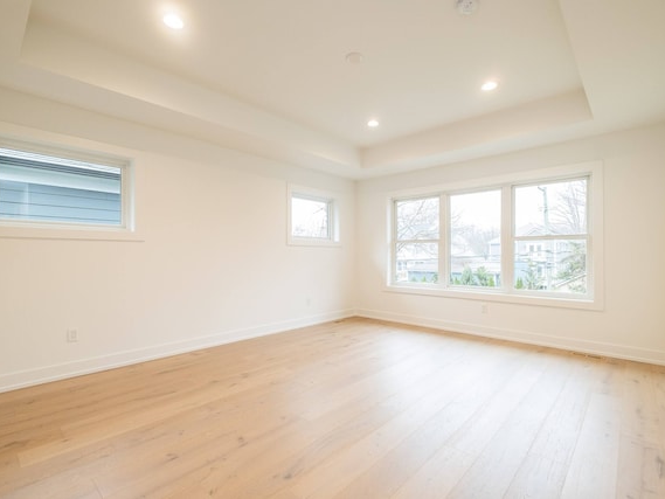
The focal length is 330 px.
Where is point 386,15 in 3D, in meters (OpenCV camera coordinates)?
(0.36, -1.57, 2.24)

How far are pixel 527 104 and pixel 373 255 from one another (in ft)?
9.96

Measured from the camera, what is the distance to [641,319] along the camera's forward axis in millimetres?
3400

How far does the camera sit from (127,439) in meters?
1.95

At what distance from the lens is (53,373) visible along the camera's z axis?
2.86 m

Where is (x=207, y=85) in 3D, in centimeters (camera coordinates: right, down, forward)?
(-120, -157, 319)

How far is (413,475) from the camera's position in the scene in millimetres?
1635

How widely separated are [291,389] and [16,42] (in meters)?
3.02

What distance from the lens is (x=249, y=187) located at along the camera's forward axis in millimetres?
4349

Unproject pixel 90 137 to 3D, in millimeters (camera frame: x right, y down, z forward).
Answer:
(-2221, -1032, 3062)

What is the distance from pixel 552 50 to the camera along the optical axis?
2.60m

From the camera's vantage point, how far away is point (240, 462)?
5.69 feet

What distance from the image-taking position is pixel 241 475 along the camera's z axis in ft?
5.36

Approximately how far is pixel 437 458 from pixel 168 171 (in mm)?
3536

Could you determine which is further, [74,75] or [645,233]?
[645,233]

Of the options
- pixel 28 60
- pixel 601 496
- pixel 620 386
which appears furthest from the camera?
pixel 620 386

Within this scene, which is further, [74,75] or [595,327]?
[595,327]

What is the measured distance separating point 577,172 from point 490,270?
4.98 feet

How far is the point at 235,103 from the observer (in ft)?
11.4

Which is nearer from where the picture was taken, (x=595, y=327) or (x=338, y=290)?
(x=595, y=327)

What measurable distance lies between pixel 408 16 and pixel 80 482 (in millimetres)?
3240

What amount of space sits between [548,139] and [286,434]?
13.1ft

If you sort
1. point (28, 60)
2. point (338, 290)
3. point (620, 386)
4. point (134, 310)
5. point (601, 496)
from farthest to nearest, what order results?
point (338, 290), point (134, 310), point (620, 386), point (28, 60), point (601, 496)
